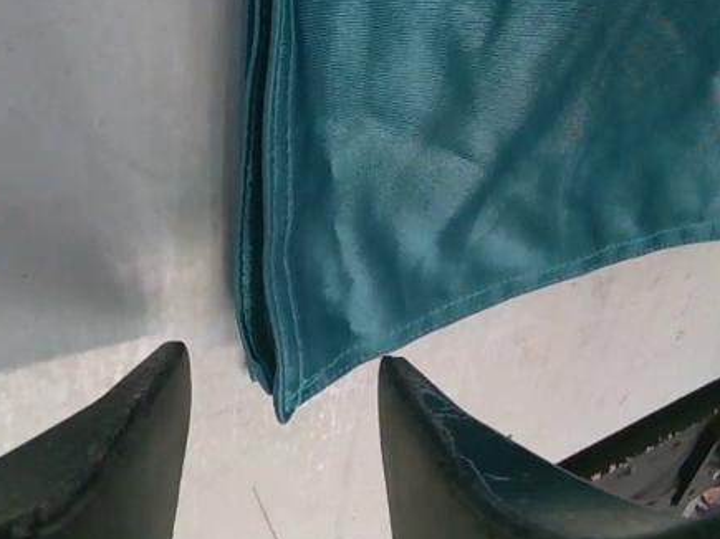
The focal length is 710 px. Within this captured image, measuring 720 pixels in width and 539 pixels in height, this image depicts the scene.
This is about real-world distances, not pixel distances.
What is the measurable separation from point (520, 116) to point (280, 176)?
0.074 metres

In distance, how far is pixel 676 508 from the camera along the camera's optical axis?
0.495 meters

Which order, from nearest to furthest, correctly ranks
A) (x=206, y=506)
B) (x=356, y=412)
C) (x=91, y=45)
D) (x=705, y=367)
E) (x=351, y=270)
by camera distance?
(x=91, y=45) → (x=351, y=270) → (x=206, y=506) → (x=356, y=412) → (x=705, y=367)

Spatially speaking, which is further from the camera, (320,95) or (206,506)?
(206,506)

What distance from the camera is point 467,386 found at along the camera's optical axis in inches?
9.90

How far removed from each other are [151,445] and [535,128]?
135 millimetres

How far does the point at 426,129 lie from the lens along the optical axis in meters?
0.170

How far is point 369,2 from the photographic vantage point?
144mm

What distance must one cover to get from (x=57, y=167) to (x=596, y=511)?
101mm

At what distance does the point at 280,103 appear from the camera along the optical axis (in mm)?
138

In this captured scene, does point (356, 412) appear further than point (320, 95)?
Yes

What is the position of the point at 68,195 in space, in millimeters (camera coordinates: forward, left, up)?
(125, 53, 13)

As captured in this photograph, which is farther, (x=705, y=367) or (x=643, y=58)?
(x=705, y=367)

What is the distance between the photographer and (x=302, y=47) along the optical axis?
138mm

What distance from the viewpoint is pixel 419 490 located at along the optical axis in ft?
0.339

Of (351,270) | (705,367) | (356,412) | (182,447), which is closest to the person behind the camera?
(182,447)

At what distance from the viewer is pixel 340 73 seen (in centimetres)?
14.7

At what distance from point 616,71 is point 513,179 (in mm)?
42

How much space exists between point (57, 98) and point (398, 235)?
90mm

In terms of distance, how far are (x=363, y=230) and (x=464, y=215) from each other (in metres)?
0.035

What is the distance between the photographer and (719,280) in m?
0.341

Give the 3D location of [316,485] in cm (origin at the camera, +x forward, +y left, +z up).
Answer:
(22.6, 1.4, -6.9)

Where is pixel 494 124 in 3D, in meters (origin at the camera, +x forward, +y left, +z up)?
(0.184, -0.033, 0.036)
